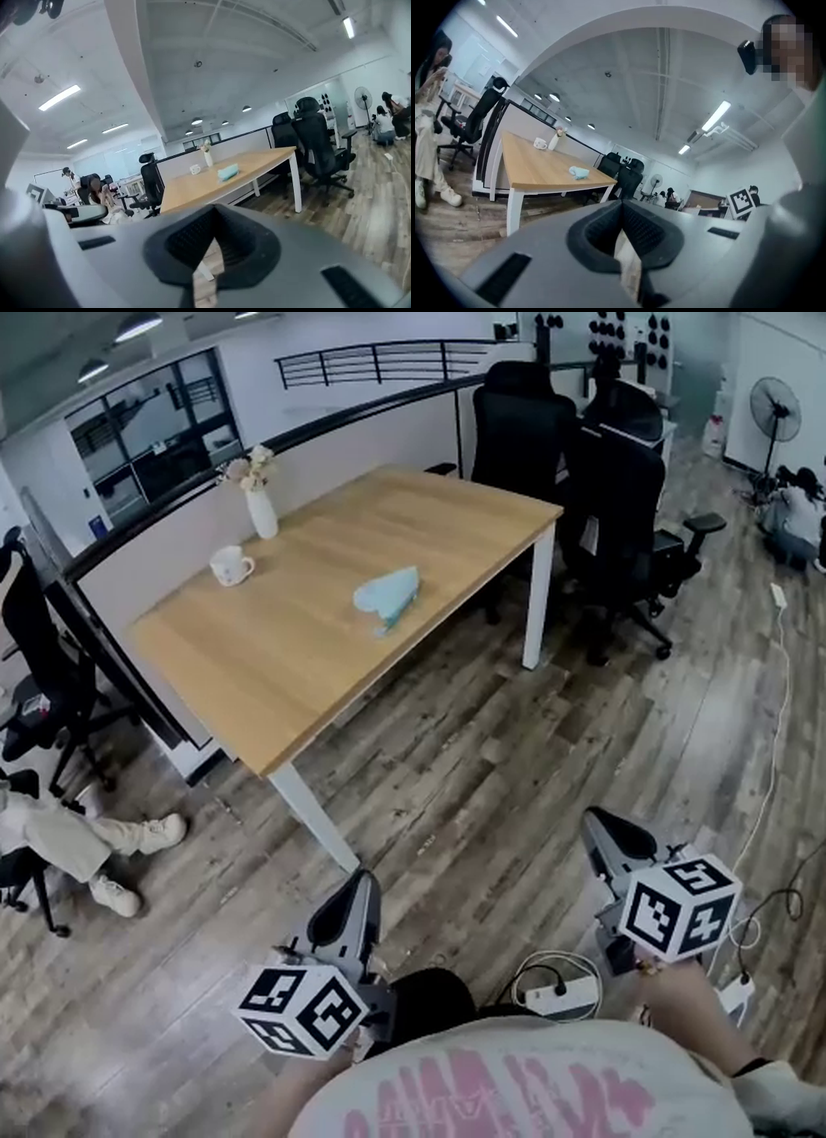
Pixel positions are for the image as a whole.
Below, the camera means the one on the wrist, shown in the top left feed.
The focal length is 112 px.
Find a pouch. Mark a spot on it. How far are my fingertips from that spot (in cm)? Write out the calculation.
Where the fingertips would meet: at (207, 202), depth: about 10.7 cm
Pouch: at (228, 173), depth: about 74.0 cm
Ahead = object depth - fingertip depth = 74.0 - 10.7 = 63.3 cm
Right of the fingertips: about 10.2 cm
Down from the fingertips: about 11.0 cm
Distance = sqrt(ahead^2 + right^2 + down^2) = sqrt(63.3^2 + 10.2^2 + 11.0^2) = 65.1 cm
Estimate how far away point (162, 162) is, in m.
1.25
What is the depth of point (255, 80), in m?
4.51
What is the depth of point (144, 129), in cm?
499.5
